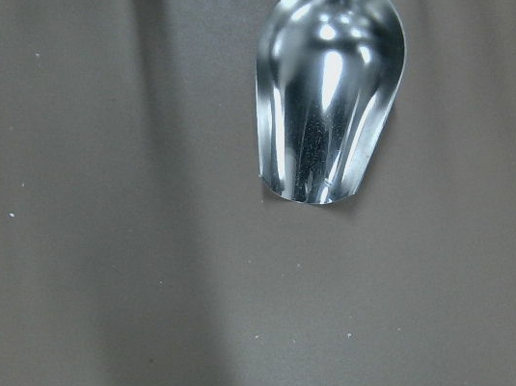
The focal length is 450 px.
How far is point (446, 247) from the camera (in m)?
0.328
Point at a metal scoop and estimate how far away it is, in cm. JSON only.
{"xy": [330, 55], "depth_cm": 30.0}
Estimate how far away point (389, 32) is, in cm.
29.1
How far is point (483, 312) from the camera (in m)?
0.329
